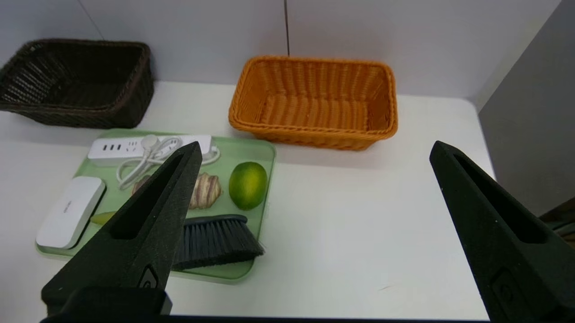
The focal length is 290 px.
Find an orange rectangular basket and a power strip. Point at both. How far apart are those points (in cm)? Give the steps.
Orange rectangular basket: pixel (310, 101), depth ≈ 63.2 cm
Power strip: pixel (112, 150), depth ≈ 54.8 cm
Gap across the image ≈ 39.5 cm
Depth gap = 63.2 - 54.8 = 8.4 cm
Distance = √(gap across the image² + depth gap²) = √(39.5² + 8.4²) = 40.4 cm
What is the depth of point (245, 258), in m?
0.445
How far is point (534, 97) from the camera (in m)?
0.772
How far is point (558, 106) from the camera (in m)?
0.729
